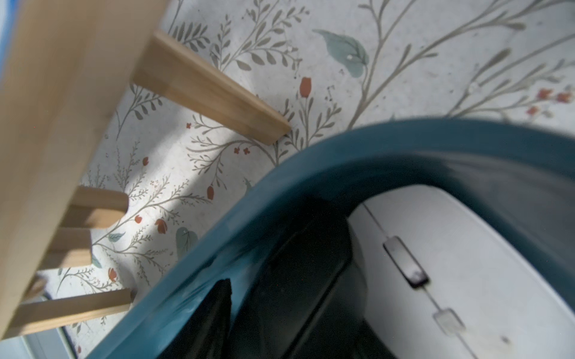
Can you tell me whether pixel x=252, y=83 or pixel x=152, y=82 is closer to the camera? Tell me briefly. Pixel x=152, y=82, by the look of it.
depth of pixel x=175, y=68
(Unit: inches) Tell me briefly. Roughly 2.4 inches.
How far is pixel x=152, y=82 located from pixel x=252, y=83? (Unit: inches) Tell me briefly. The distance is about 2.6 inches.
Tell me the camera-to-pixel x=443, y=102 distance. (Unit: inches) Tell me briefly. Roughly 3.4 inches.
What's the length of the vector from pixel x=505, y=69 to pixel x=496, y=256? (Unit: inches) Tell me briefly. It's about 2.7 inches.
